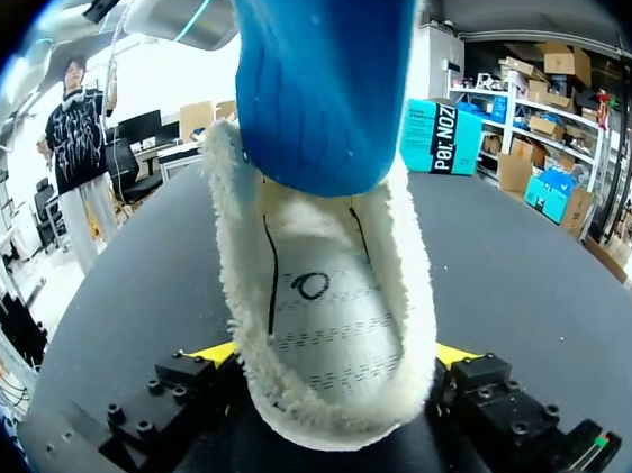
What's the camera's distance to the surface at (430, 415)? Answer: 73 mm
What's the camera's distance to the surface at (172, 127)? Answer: 2330 mm
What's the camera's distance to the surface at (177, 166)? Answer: 1150 mm
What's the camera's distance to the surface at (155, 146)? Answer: 2260 mm
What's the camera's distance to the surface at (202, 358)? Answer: 67 mm
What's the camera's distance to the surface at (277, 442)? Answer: 69 mm
